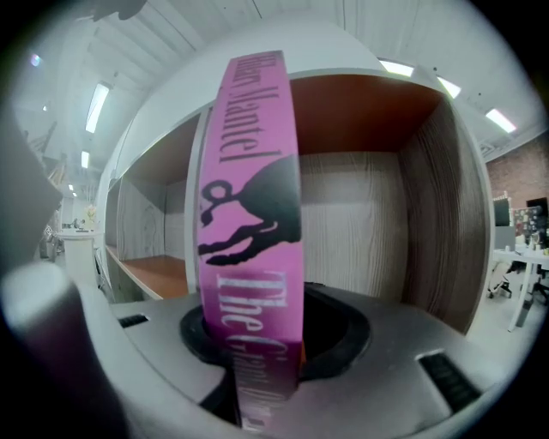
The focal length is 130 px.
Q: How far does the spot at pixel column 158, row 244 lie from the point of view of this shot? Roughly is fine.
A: About 29 cm from the camera.
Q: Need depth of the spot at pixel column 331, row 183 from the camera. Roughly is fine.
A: 19 cm, roughly.
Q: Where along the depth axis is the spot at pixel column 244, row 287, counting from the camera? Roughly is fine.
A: The camera is 5 cm from the spot at pixel column 244, row 287.
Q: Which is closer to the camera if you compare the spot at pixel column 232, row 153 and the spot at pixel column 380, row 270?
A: The nearer one is the spot at pixel column 232, row 153.
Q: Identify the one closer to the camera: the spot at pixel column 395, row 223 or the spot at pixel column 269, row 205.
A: The spot at pixel column 269, row 205.
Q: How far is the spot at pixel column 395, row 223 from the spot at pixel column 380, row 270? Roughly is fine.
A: That's roughly 8 cm.
